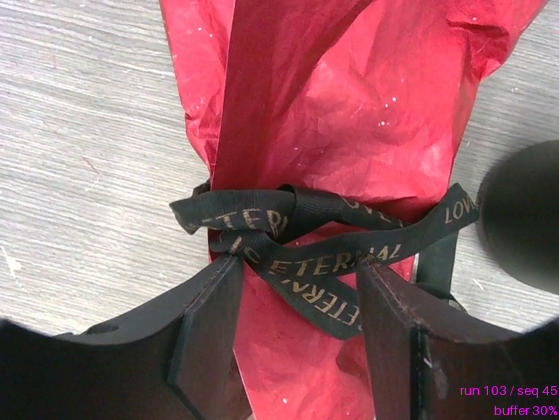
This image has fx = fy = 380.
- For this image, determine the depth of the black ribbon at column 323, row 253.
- Around 14.3 centimetres.
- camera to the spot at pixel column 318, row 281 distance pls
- Around 15.1 centimetres.
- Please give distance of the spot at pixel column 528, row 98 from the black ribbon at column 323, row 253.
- Around 20.7 centimetres.
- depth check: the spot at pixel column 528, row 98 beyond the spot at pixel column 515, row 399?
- Yep.
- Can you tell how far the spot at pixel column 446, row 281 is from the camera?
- Around 25.5 centimetres.
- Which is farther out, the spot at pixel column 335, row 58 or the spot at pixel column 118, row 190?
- The spot at pixel column 118, row 190.
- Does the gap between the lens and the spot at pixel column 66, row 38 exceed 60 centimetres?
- Nope.
